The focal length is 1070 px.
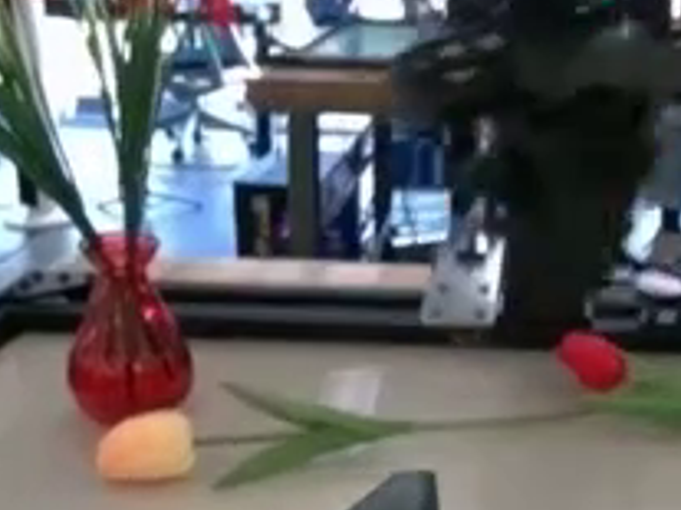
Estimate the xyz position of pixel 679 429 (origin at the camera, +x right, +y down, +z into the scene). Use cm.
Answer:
(19.8, 10.2, 59.8)

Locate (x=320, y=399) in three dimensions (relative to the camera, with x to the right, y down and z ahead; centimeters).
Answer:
(-1.0, 8.9, 65.5)

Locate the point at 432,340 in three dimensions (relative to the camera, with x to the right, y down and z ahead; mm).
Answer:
(65, 60, 733)

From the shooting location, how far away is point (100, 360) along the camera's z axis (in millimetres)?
623

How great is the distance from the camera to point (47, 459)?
0.591 metres

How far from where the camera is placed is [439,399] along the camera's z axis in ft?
2.130

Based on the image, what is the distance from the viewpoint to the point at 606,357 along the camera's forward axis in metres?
0.644

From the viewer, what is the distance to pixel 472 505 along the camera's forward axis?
525 millimetres

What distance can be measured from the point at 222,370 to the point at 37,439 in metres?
0.128

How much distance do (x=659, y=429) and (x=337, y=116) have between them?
1695 millimetres

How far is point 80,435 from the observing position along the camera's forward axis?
61.6 centimetres

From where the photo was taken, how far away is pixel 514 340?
0.725 meters

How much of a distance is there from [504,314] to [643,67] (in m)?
0.321

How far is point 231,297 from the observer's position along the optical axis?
80.5cm

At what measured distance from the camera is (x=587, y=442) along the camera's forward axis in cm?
58.4
